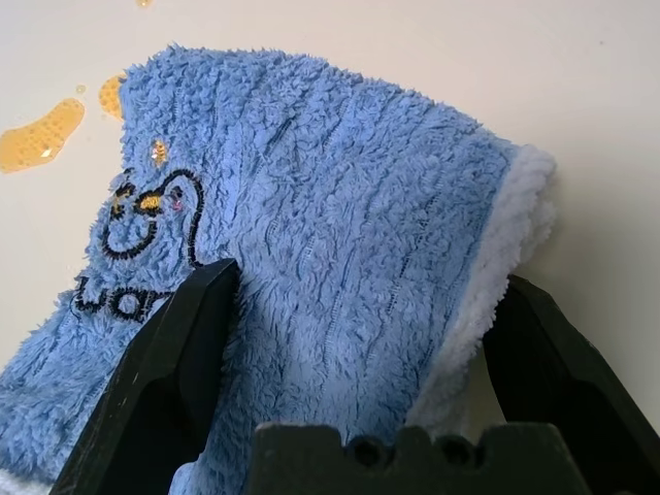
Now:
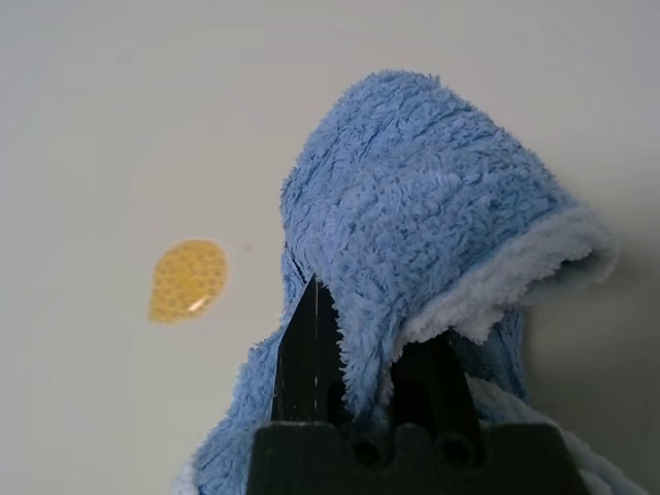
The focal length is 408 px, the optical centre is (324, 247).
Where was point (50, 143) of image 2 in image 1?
out of view
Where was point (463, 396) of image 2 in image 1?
on the gripper
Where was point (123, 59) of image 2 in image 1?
out of view
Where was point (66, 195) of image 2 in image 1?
out of view
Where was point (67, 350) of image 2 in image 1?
out of view
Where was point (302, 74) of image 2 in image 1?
out of view
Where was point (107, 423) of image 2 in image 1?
out of view
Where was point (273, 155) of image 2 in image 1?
out of view
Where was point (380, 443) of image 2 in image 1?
on the gripper
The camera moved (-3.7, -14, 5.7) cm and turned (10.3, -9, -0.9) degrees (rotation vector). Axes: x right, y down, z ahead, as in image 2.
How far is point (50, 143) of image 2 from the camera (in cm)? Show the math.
Match in image 1: out of view, so can't triangulate
Depth: about 24.7 cm
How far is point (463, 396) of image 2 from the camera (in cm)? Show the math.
Match in image 1: it moves with the camera, so can't triangulate
Depth: about 7.3 cm
